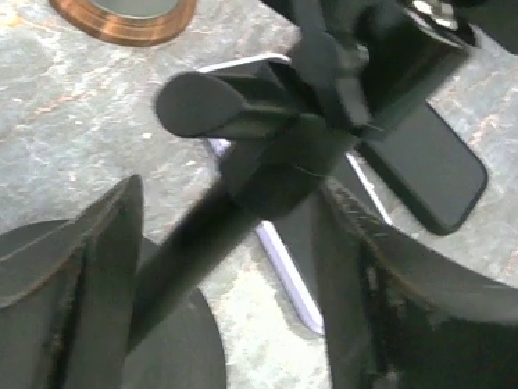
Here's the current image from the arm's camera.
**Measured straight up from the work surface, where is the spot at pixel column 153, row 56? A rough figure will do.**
It's 0 millimeters up.

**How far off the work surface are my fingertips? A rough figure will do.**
The tips are 104 millimeters up.

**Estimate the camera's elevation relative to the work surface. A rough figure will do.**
It's 226 millimeters up.

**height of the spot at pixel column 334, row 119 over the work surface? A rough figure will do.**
It's 165 millimeters up.

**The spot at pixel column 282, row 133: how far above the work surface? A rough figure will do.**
Its height is 152 millimeters.

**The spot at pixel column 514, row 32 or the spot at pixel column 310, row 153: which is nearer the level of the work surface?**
It's the spot at pixel column 310, row 153.

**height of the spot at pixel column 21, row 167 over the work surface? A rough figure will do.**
Its height is 0 millimeters.

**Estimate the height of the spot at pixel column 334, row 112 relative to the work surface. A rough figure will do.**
Its height is 166 millimeters.

